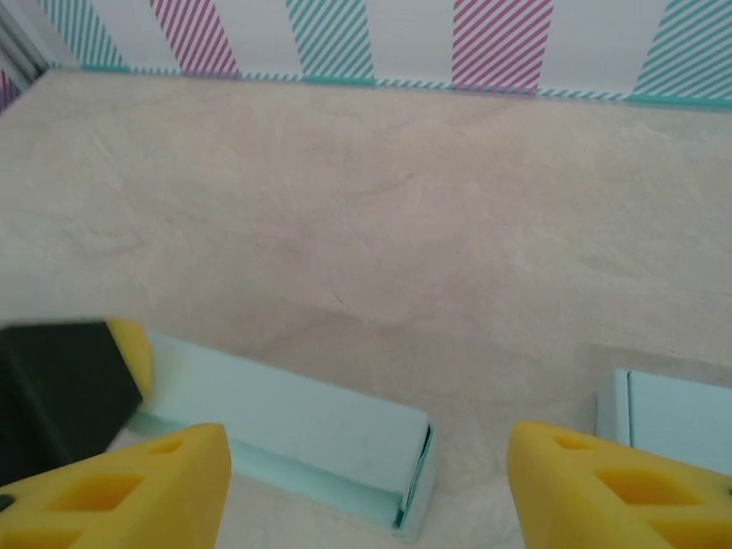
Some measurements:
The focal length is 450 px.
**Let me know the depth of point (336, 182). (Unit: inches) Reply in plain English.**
The camera sees point (336, 182) at a depth of 16.1in.

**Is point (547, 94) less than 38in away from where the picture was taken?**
Yes.

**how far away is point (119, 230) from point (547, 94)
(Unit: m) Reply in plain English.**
The distance separating point (547, 94) and point (119, 230) is roughly 0.441m.

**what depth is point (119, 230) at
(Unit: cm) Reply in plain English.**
Point (119, 230) sits 41.4cm from the camera.

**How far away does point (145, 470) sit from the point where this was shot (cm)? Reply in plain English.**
Point (145, 470) is at a depth of 7.1cm.

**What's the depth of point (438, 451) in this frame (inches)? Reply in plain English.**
The depth of point (438, 451) is 10.6in.

